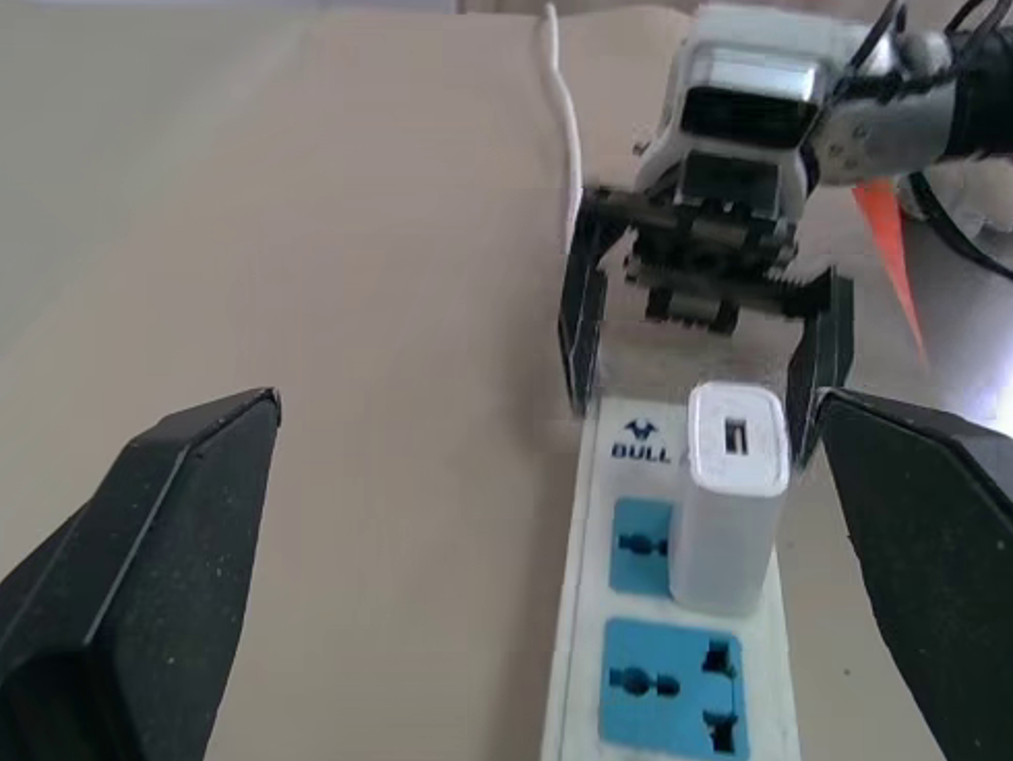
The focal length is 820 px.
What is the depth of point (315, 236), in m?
0.41
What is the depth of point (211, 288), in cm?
37.9
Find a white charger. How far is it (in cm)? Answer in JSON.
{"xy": [730, 520], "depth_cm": 19.3}
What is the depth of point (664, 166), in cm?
30.4
